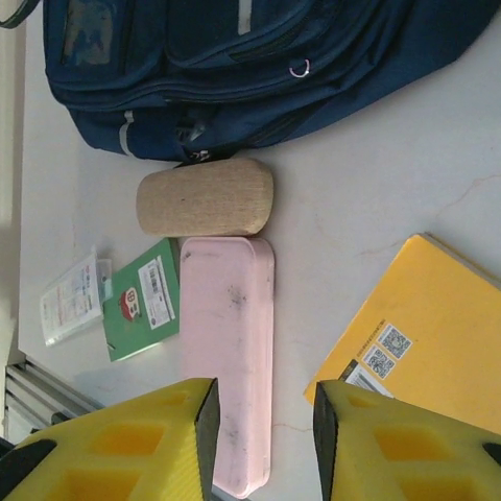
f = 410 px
From the pink case at pixel (227, 276) to the backpack at pixel (183, 80) it is 15.0 cm.
From the lens, the tan pouch is about 32.5 cm away.
To fit around the tan pouch, the fingers should spread 5.8 cm.
The real-world distance between the tan pouch at pixel (215, 198) and the yellow book at pixel (440, 338) is approximately 19.0 cm.
For the yellow book versus the pink case, closer to the camera is the yellow book.
